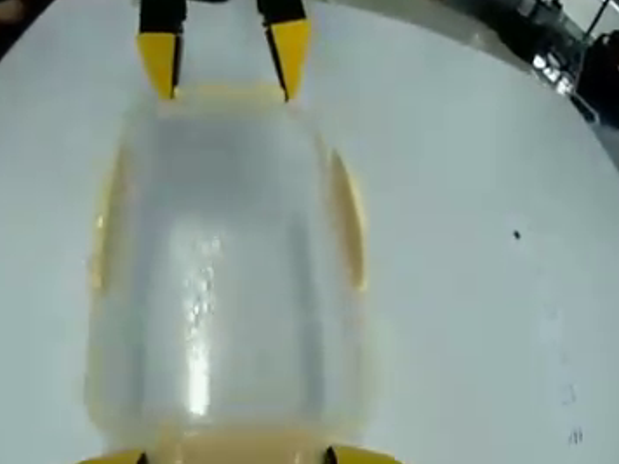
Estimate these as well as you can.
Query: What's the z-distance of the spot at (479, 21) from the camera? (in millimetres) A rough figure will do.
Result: about 3877 millimetres
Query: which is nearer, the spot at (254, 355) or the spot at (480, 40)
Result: the spot at (254, 355)
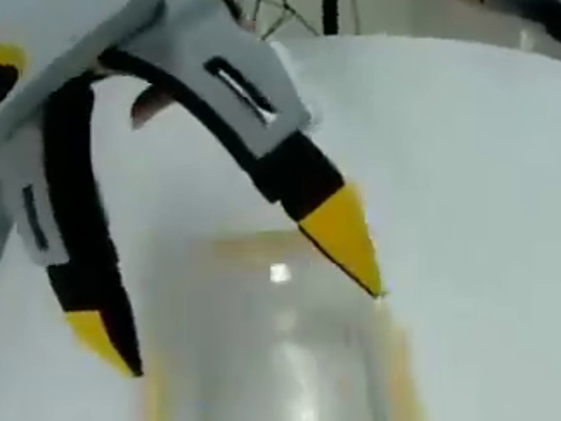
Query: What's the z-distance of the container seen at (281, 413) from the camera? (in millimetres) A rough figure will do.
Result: about 191 millimetres
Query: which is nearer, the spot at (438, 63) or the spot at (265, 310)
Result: the spot at (265, 310)
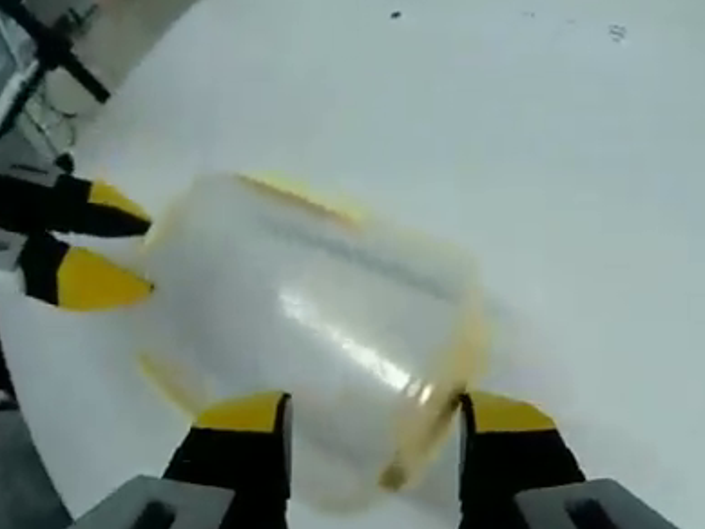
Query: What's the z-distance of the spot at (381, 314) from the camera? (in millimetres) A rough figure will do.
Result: about 213 millimetres
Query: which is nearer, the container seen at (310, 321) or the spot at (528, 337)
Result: the spot at (528, 337)
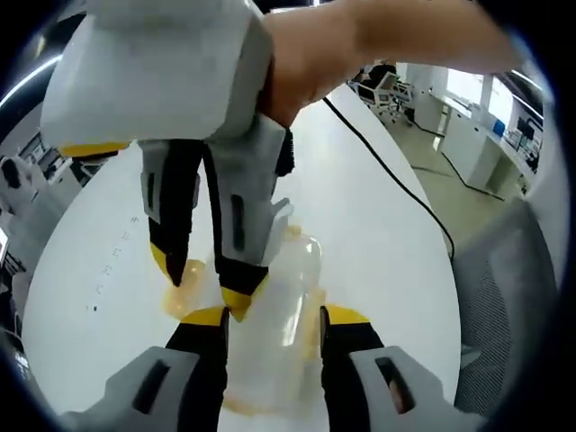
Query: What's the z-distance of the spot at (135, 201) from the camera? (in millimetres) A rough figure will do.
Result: about 376 millimetres
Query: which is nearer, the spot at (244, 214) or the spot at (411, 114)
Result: the spot at (244, 214)
